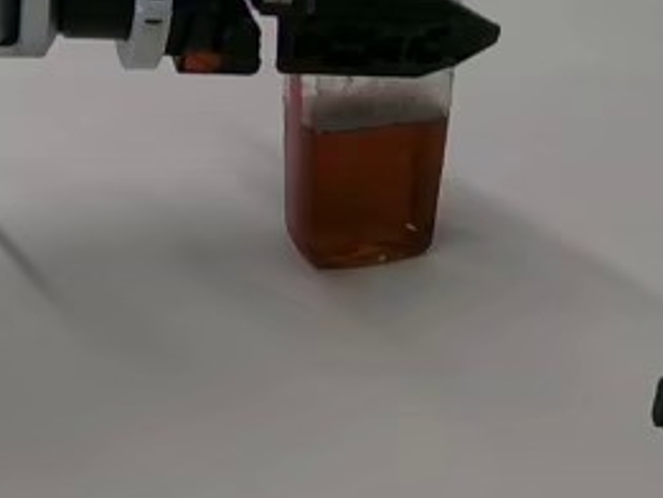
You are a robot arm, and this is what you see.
depth to the bottle at pixel x=367, y=189 ... 38.1 centimeters
Euclidean distance the bottle at pixel x=367, y=189 to the surface at x=534, y=296 ... 7.2 centimeters
the surface at x=128, y=412 → the surface at x=207, y=260 length ... 9.2 centimeters
Euclidean the surface at x=41, y=252–the surface at x=34, y=1 ... 10.7 centimeters
range to the surface at x=34, y=1 ... 31.9 centimeters
